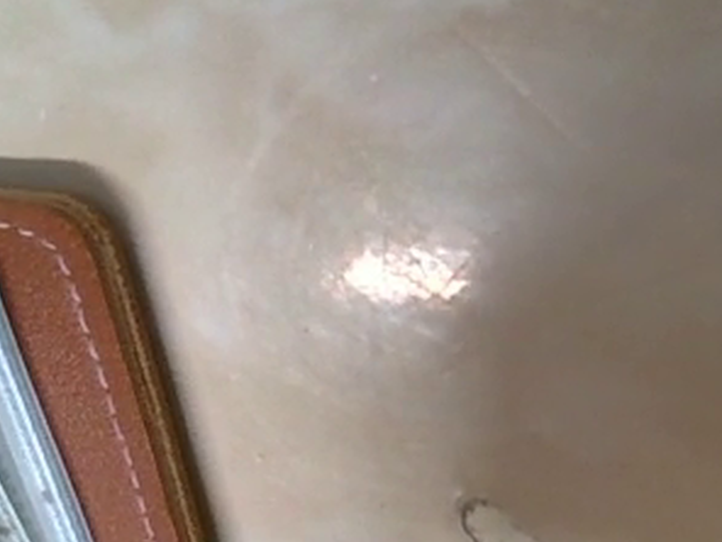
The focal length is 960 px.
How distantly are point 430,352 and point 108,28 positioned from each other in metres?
0.036

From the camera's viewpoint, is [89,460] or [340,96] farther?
[89,460]

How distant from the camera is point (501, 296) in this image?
7.4 centimetres

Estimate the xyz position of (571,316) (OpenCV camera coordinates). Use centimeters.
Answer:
(1.6, 0.3, 7.1)

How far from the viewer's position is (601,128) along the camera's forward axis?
0.064 m

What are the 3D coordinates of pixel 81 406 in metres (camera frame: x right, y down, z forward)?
(-0.026, 0.013, 0.093)

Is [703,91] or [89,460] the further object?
[89,460]

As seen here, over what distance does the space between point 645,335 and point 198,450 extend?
0.162ft

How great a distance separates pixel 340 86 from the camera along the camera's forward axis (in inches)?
2.85

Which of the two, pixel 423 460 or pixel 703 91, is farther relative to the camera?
pixel 423 460

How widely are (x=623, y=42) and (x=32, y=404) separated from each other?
6.4cm

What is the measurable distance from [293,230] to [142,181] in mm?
15

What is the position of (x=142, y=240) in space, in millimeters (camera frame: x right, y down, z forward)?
(-19, -2, 89)

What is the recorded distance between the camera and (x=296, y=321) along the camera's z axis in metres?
0.085

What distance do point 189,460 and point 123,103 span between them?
0.121 ft

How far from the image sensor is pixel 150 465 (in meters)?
0.094

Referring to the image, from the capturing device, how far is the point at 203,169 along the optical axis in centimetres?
8.2

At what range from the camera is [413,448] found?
85 millimetres

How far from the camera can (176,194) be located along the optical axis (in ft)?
0.277

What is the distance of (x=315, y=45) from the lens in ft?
0.236
